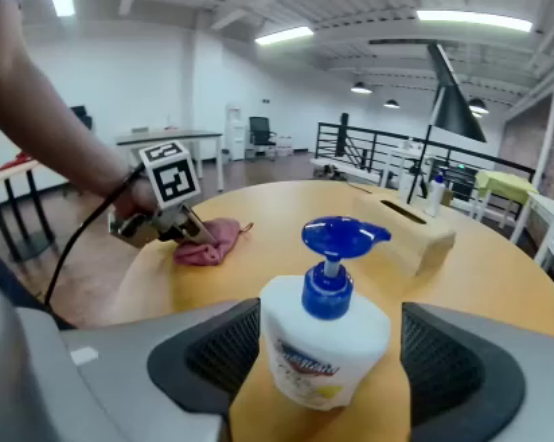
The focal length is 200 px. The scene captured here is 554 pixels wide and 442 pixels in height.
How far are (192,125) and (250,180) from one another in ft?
4.962

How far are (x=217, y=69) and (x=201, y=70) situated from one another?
31.2 cm

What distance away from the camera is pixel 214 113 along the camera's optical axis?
140.05 inches

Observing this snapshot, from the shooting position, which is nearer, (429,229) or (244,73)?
(429,229)

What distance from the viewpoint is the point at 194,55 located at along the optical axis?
283.2cm

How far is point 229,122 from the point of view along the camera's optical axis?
3832mm

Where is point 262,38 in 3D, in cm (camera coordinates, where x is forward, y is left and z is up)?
(262.1, 40.6, 291.5)

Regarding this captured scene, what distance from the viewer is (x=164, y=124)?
126.47 inches

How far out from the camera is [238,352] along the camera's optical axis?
0.268 ft

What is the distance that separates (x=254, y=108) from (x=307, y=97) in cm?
146.6

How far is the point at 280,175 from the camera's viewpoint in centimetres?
358.0

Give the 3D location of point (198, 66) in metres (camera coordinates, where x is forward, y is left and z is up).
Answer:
(2.943, 1.484, 2.544)

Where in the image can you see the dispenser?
(323,341)

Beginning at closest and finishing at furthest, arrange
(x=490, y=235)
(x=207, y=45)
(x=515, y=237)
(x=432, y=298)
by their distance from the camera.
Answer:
(x=432, y=298) < (x=490, y=235) < (x=515, y=237) < (x=207, y=45)

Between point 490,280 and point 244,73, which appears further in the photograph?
point 244,73

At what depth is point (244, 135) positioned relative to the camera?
408.4 cm

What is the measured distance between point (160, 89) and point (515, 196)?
16.604ft

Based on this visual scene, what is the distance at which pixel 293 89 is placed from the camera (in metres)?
4.307
